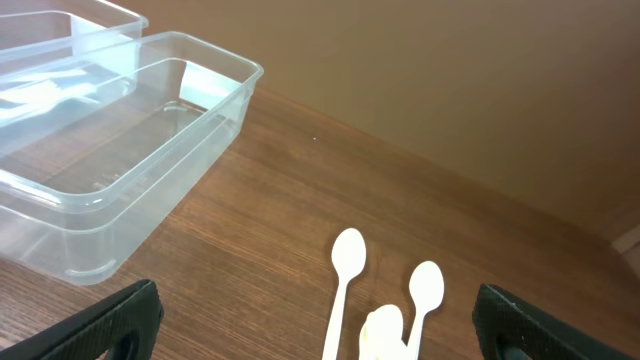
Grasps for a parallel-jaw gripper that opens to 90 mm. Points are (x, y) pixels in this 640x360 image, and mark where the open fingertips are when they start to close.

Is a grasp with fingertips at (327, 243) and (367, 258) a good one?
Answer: Yes

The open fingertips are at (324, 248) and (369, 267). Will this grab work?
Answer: Yes

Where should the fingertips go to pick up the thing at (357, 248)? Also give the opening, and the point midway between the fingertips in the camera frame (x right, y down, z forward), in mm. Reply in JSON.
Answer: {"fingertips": [[318, 237], [375, 281]], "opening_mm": 75, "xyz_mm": [31, 84, 341]}

